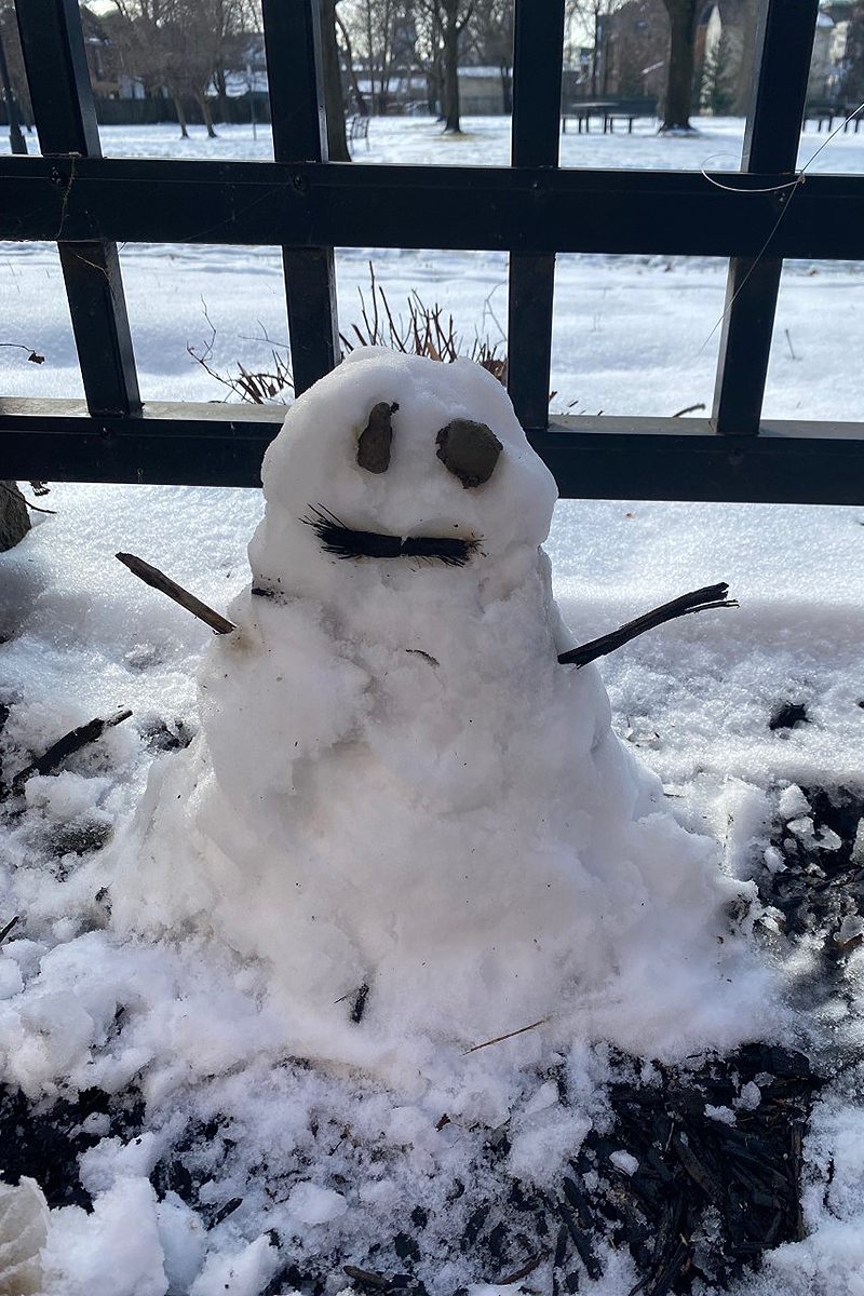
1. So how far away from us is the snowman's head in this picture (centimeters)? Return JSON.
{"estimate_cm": 58.6}
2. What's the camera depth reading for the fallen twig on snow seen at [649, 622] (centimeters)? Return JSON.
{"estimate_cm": 63.0}
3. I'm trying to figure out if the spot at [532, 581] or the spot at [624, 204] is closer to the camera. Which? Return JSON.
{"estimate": "spot at [532, 581]"}
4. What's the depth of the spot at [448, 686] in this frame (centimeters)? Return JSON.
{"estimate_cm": 61.7}
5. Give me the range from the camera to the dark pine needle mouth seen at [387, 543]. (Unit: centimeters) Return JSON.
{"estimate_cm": 59.7}
